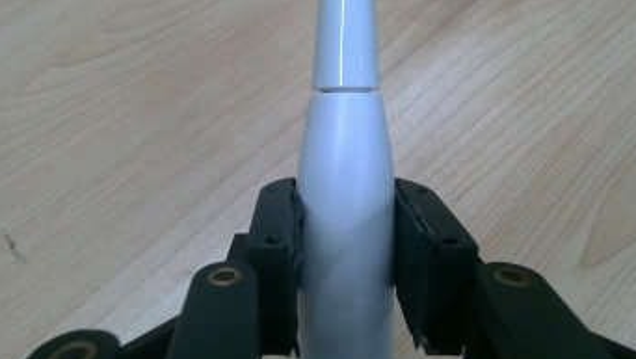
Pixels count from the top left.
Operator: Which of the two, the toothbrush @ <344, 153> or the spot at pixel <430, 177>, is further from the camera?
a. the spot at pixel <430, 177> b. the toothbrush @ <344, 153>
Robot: a
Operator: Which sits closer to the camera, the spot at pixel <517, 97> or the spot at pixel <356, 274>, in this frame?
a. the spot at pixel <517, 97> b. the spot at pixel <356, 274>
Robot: b
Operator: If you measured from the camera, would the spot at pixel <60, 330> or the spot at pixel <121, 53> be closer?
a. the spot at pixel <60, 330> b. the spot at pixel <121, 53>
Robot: a
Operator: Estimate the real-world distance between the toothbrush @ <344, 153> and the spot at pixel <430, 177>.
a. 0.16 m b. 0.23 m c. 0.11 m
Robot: c
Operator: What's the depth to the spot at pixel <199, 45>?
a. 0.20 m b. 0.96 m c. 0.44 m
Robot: a
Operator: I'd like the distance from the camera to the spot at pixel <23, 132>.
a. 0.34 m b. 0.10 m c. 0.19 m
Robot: c
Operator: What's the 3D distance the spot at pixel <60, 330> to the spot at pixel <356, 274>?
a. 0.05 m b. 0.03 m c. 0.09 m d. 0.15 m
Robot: d
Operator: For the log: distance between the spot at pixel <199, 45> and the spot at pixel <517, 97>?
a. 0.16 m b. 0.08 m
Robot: a
